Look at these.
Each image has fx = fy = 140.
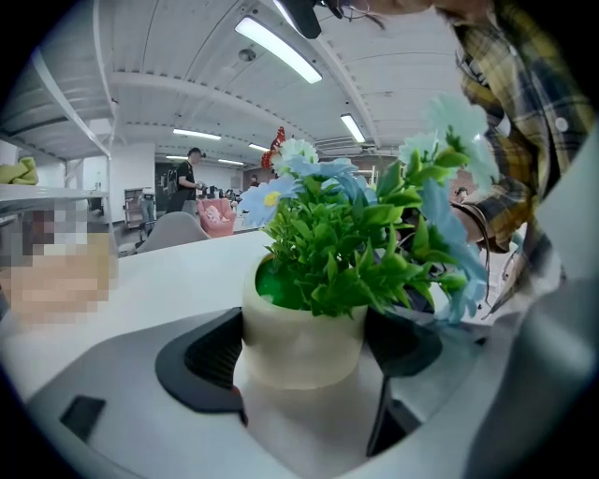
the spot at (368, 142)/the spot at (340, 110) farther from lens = The spot at (368, 142).
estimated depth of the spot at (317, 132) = 352 centimeters.
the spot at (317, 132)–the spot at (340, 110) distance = 130 centimeters.
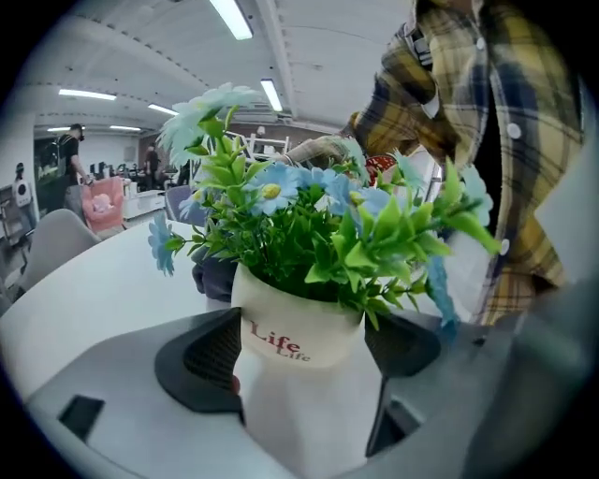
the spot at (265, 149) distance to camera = 365 centimeters.
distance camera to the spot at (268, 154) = 371 centimeters.
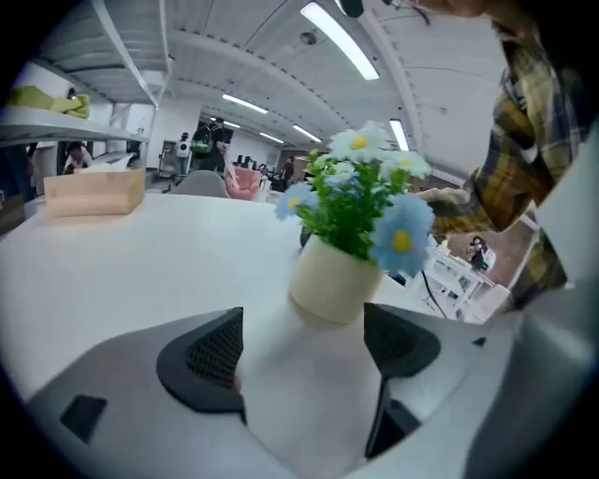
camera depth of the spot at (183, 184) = 79 centimeters.
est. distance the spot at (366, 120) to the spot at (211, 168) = 358 centimeters.
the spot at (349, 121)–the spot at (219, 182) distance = 398 centimeters.
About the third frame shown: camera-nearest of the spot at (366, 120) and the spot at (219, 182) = The spot at (219, 182).
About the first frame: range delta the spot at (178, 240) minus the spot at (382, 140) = -257 centimeters.
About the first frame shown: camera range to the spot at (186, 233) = 80 centimeters.
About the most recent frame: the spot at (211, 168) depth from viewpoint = 146 centimeters.
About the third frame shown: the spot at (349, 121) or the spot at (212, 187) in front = The spot at (212, 187).
